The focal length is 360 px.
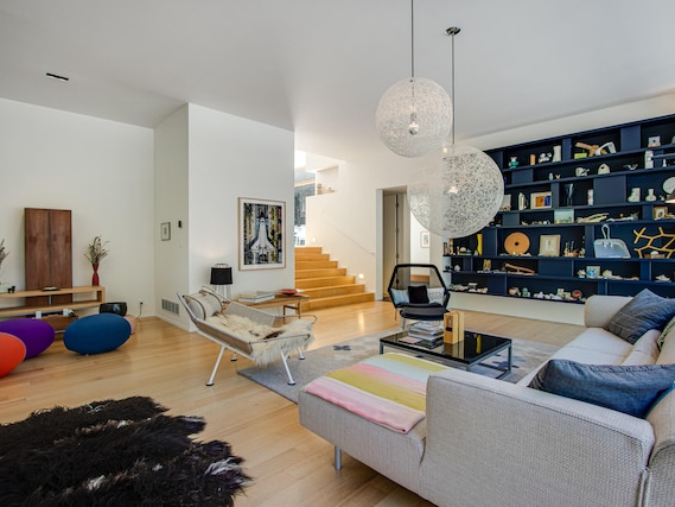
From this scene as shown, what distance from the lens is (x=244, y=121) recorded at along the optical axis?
216 inches

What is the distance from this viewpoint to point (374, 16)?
299 cm

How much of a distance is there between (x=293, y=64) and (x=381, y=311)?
4.15 m

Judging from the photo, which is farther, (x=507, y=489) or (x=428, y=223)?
(x=428, y=223)

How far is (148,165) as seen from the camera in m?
5.89

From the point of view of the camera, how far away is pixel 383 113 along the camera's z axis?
8.71 feet

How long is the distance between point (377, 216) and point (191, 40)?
16.4 ft

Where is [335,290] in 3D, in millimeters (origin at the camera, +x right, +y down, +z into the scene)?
(-42, 736, 7213)

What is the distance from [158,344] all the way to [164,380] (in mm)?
1291

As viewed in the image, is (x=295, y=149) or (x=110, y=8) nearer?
(x=110, y=8)

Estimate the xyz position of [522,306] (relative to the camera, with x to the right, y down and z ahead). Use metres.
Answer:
(3.01, 0.87, 5.78)

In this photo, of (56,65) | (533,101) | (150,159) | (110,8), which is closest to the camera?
(110,8)

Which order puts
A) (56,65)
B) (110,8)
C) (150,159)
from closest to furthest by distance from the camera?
(110,8) → (56,65) → (150,159)

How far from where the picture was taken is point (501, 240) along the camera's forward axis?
6.02 m

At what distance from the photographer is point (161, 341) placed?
4.49 m

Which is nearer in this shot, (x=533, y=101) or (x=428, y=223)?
(x=428, y=223)

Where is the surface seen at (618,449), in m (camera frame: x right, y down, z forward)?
(0.84, 0.58, 1.05)

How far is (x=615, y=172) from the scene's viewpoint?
474cm

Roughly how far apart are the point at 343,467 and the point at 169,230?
459cm

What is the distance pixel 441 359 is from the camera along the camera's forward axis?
276 cm

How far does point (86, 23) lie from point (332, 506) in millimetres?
4064

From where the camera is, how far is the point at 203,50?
3.57 metres

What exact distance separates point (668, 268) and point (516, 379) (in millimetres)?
3241
